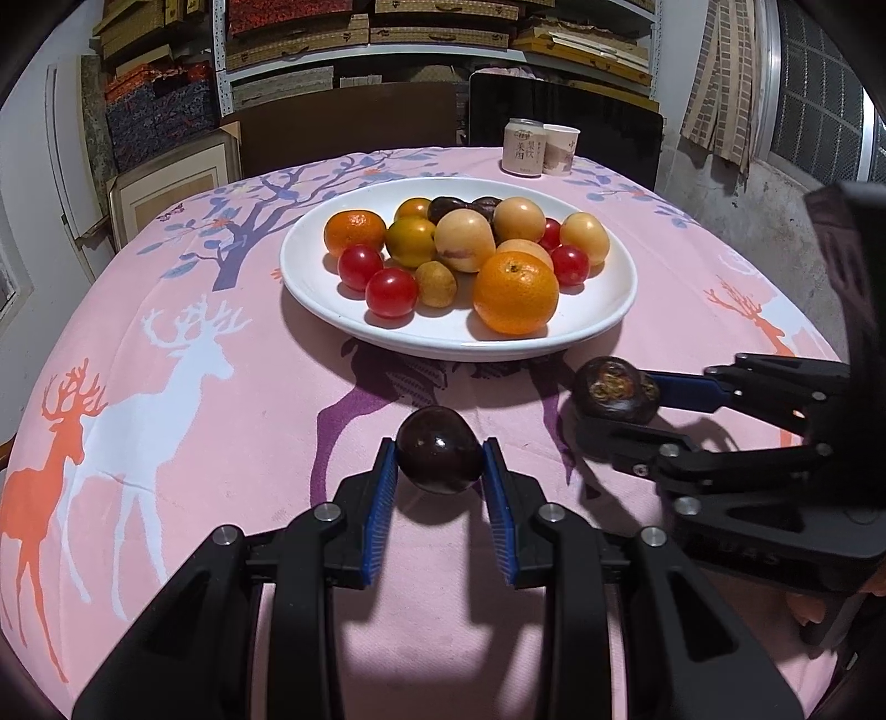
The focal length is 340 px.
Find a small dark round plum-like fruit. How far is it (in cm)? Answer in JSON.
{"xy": [438, 448], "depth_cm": 10.6}
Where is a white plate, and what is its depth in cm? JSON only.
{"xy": [616, 283], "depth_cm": 21.0}
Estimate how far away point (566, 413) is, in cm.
16.6
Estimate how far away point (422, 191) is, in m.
0.314
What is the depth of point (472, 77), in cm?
89.1
